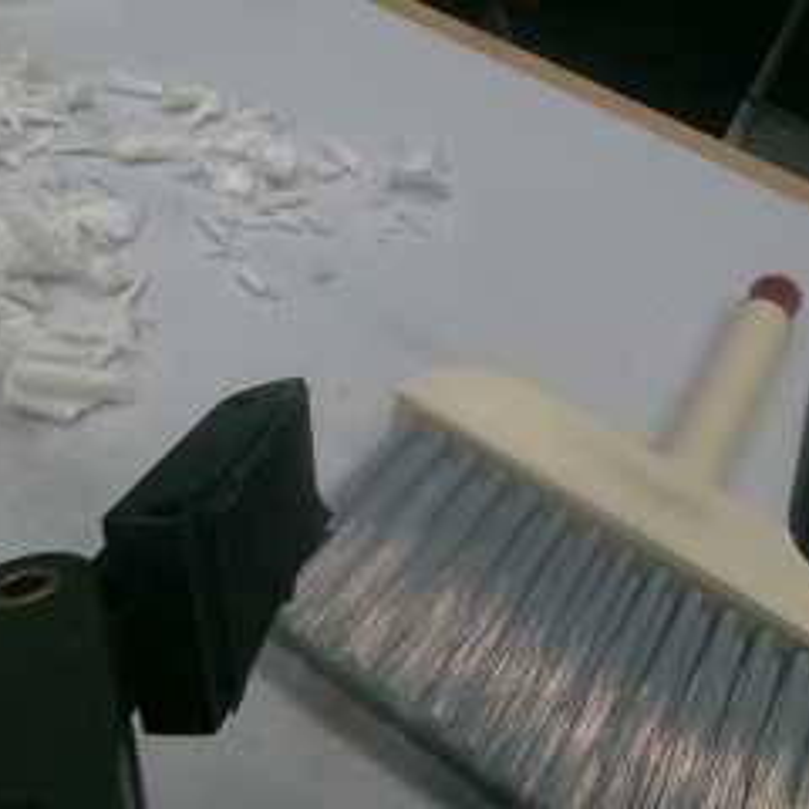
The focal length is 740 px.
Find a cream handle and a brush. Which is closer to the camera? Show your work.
Cream handle: pixel (723, 396), depth ≈ 27.0 cm
Brush: pixel (571, 615), depth ≈ 18.0 cm
Comparison: 18.0 < 27.0
Closer: brush
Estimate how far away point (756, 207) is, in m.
0.405
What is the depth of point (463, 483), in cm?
21.1
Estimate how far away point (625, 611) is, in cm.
18.4
